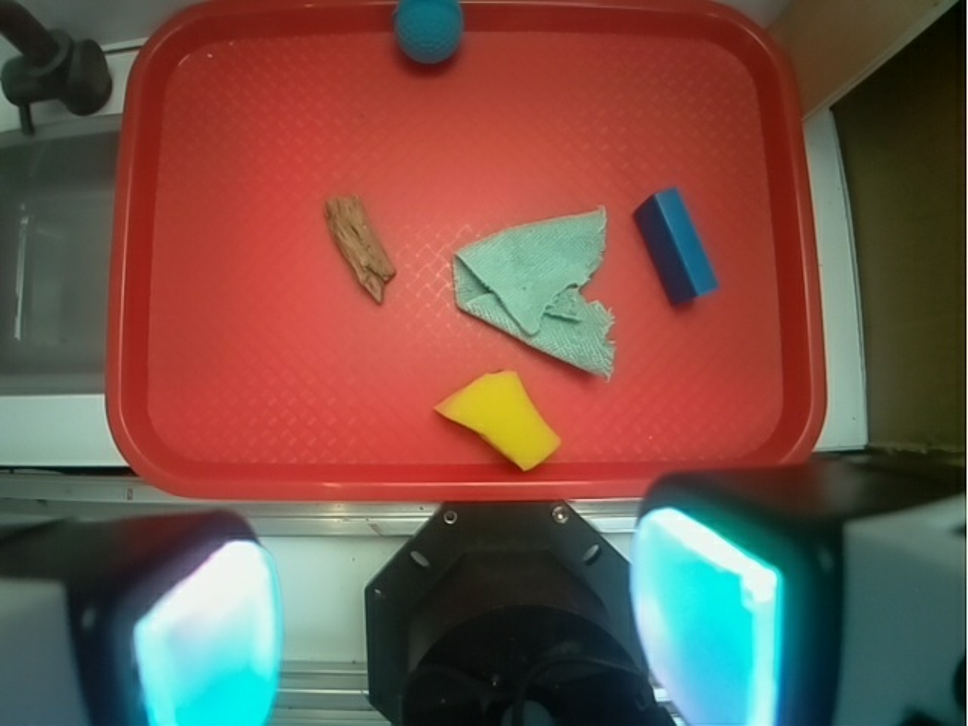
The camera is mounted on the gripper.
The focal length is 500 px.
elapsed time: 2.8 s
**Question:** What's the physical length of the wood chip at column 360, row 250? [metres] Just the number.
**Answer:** 0.063

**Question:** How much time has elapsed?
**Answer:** 2.8 seconds

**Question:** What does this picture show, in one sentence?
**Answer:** It shows a top-down view of a few small objects spread out on a red tray in front of a robot gripper.

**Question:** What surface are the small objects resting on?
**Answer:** They are on a red tray with a textured surface and a raised rim.

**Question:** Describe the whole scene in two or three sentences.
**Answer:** A red tray holds a piece of brown wood, a folded pale green cloth, a blue block and a yellow piece, with a blue ball at its top edge. Two gripper fingers with glowing cyan surfaces reach in from the bottom corners. A dark tap and a grey basin are partly visible on the left.

